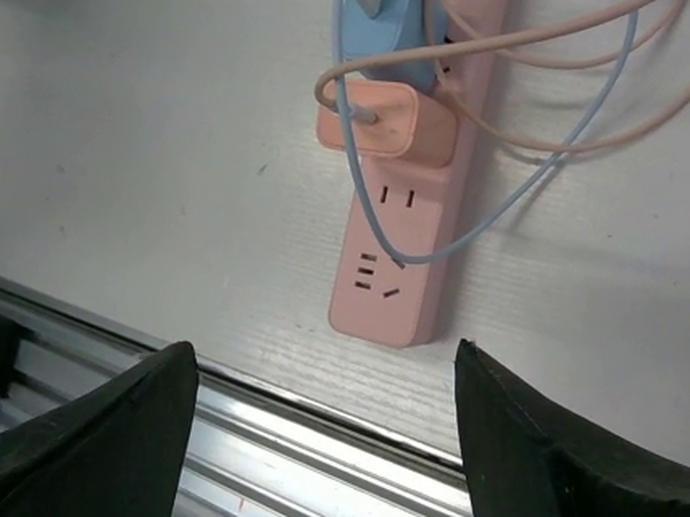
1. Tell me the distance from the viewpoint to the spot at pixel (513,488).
0.096 metres.
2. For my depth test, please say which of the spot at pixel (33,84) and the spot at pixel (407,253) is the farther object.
The spot at pixel (33,84).
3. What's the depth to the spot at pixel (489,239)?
0.287 metres.
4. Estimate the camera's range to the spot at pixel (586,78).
0.276 metres.
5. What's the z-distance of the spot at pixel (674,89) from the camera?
0.259 metres.
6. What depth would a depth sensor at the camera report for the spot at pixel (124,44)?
0.409 metres.
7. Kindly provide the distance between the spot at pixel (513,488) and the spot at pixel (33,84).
0.458 metres.
